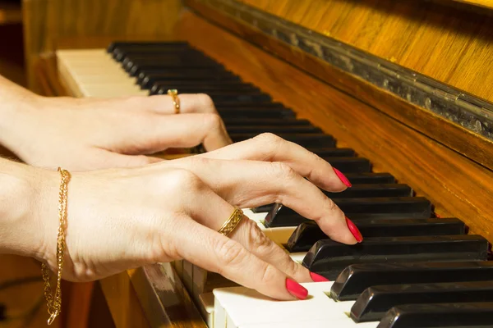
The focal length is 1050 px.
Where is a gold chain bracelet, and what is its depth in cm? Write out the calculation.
Location: (61, 249)
Edge pixels: (51, 323), (66, 170)
Apparent size = sqrt((66 - 51)^2 + (323 - 170)^2) = 154 px
Real size ≈ 7.8 cm
Distance from the camera = focal length * real size / apparent size = 1050 * 7.8 / 154 = 53.2 cm
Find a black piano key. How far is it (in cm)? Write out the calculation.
Location: (393, 251)
Edge pixels: (304, 259), (486, 244)
Apparent size = sqrt((486 - 304)^2 + (259 - 244)^2) = 183 px
Real size ≈ 9.1 cm
Distance from the camera = focal length * real size / apparent size = 1050 * 9.1 / 183 = 52.2 cm
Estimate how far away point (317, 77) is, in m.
0.726
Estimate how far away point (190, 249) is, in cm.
47.9
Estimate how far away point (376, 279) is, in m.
0.484
